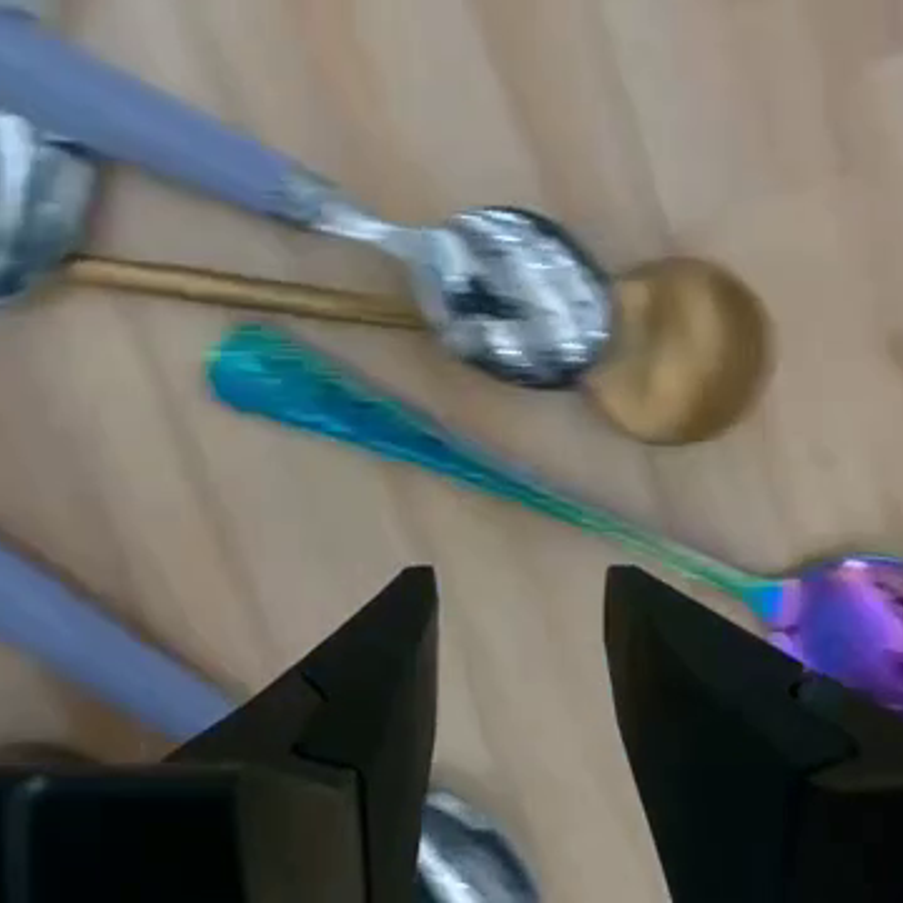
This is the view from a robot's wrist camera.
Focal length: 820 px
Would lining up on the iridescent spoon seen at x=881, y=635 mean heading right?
yes
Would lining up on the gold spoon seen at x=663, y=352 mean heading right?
yes
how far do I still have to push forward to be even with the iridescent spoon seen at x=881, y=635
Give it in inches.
approximately 2.3 in
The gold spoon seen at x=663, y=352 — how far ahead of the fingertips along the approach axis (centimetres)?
approximately 7.8 cm
